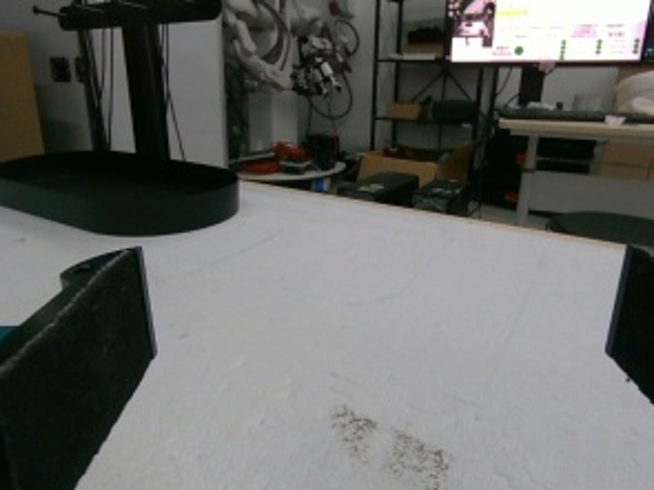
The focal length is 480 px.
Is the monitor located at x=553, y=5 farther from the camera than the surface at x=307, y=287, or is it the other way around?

The monitor located at x=553, y=5

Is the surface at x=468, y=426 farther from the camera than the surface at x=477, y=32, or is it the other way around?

The surface at x=477, y=32

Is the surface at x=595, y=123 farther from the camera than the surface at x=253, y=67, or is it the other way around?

The surface at x=253, y=67

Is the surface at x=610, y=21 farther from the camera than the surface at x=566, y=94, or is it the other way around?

The surface at x=566, y=94

